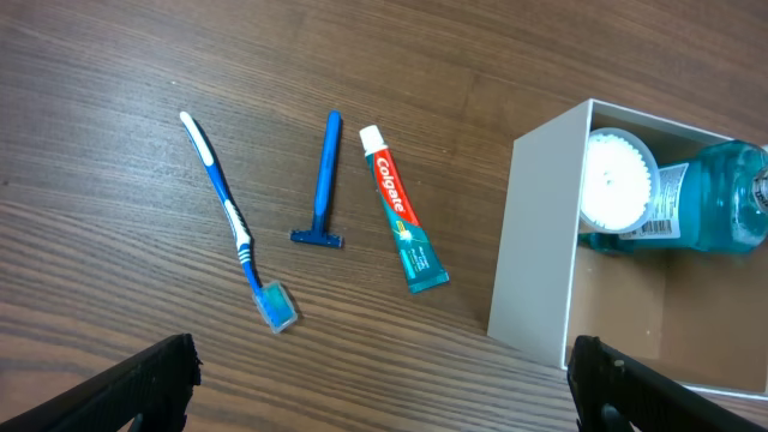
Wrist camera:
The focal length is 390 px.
Q: How far is the toothpaste tube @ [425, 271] laterally from where the fingertips are in inches?
A: right: 1.4 in
Q: fingertips to the blue razor @ [316, 235], forward component along the tool axis only in inches?
A: approx. 8.1 in
Q: Would the toothpaste tube remain out ahead of the end effector after it moves 10 in forward?
A: no
Q: With 3 in more along my pointing direction, would I still be short of the toothbrush @ [270, 298]?
A: yes
Q: Is the toothbrush @ [270, 298] to your left, gripper-wise?
A: yes
Q: quick check: the blue razor @ [316, 235] left or right of the tool tip
A: left
